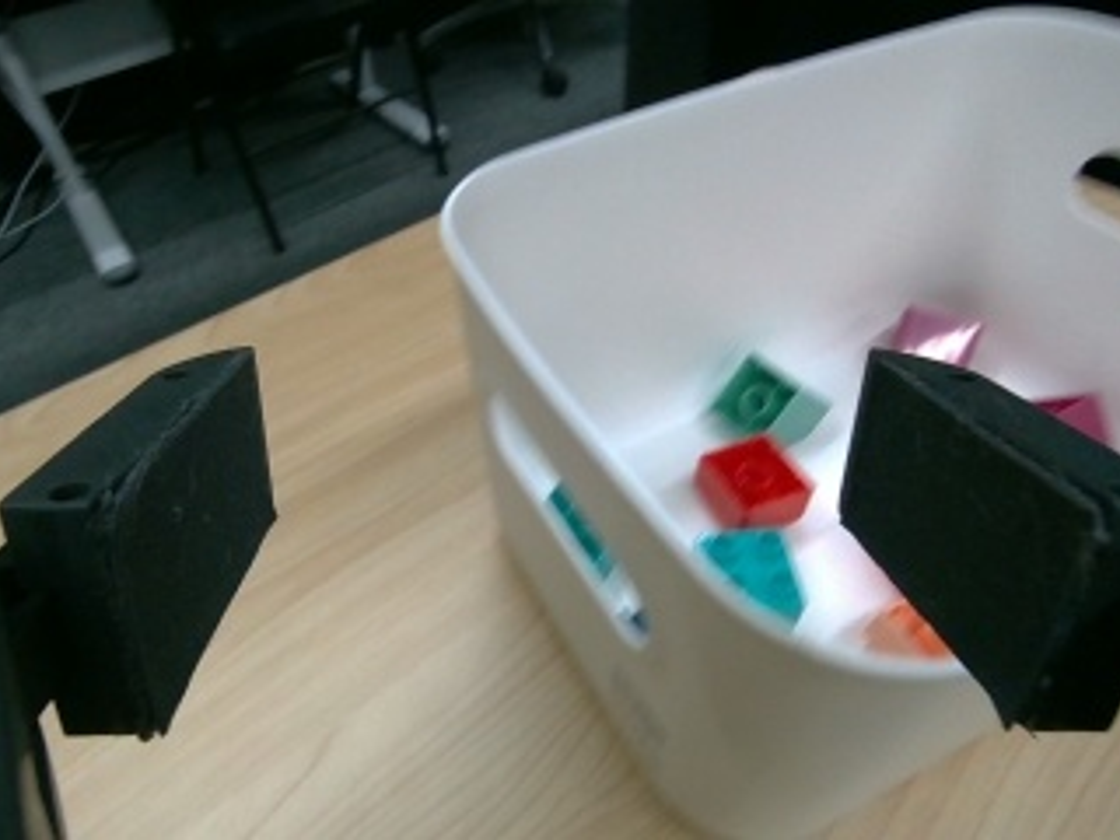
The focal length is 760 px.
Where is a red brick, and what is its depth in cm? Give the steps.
Position in the image: (757, 481)
Opposite edges: (694, 481), (810, 481)
Apparent size = 810 - 694 = 116 px
Actual size ≈ 4.3 cm
Depth = focal length * actual size / apparent size = 760 * 4.3 / 116 = 28.2 cm
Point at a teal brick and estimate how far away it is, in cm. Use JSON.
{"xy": [771, 400], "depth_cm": 31.5}
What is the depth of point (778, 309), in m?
0.337
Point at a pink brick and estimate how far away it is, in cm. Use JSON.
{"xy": [932, 330], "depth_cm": 33.0}
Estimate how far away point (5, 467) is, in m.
0.357
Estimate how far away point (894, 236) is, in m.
0.339
